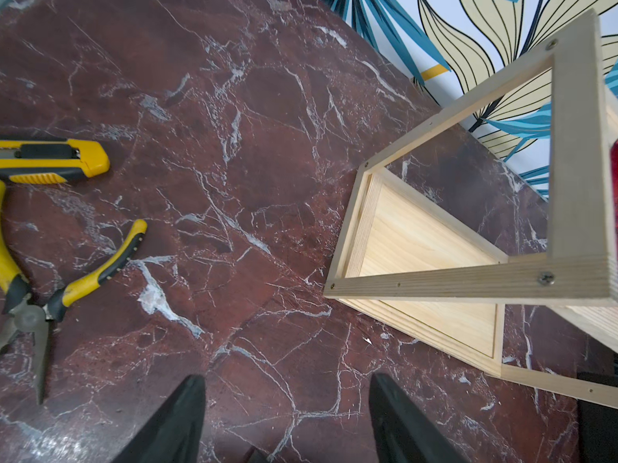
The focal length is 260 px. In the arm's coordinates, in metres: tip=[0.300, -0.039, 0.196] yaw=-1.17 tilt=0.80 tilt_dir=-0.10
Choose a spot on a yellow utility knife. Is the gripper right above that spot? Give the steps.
Yellow utility knife: at (57, 161)
Where the gripper would land: (203, 330)
Offset right in the image ≈ -0.126 m
Offset up in the image ≈ 0.133 m
Image right, in the arm's axes = (cos(yaw), sin(yaw)) = (cos(-1.17), sin(-1.17)) = (0.390, -0.921)
Image up, in the arm's axes = (-sin(yaw), cos(yaw)) = (0.921, 0.390)
Move = offset right × image right + offset up × image up = -0.126 × (0.390, -0.921) + 0.133 × (0.921, 0.390) = (0.073, 0.168) m
New position = tip + move = (0.300, -0.039) + (0.073, 0.168) = (0.373, 0.129) m
Length of the move = √(0.073² + 0.168²) = 0.183 m
Lined up (within 0.02 m)? 0.183 ≥ 0.02, so no
